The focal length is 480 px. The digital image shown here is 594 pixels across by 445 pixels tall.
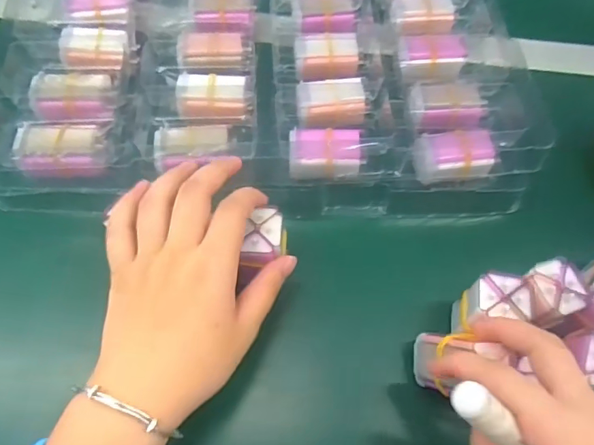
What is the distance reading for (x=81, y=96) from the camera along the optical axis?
1.264 ft

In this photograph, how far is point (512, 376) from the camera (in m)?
0.228

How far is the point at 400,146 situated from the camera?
0.369 m

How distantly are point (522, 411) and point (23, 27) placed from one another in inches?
17.29

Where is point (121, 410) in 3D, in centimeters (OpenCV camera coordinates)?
(-8.5, 9.1, 23.6)

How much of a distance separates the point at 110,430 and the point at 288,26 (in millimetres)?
352

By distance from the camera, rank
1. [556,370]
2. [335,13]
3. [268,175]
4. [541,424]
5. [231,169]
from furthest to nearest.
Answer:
[335,13], [268,175], [231,169], [556,370], [541,424]

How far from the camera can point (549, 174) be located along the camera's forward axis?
0.413m

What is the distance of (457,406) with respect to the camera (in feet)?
0.702

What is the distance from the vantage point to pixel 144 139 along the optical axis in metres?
0.367

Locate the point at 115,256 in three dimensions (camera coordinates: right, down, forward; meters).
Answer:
(-0.106, 0.020, 0.284)

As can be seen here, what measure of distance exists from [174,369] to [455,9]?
39.5 cm

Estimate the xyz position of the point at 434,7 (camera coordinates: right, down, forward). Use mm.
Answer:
(127, -198, 436)

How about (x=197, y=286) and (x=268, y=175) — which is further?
(x=268, y=175)

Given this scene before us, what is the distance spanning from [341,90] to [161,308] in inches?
9.14

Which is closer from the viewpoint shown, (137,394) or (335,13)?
(137,394)

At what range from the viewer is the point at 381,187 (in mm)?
364

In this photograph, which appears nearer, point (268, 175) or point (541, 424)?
point (541, 424)

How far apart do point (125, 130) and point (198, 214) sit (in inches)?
5.18

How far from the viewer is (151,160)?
36.5cm

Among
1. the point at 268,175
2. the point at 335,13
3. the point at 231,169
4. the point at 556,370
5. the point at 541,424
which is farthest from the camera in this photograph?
the point at 335,13

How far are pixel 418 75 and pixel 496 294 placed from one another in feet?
0.704

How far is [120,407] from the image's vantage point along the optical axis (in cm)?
23.6
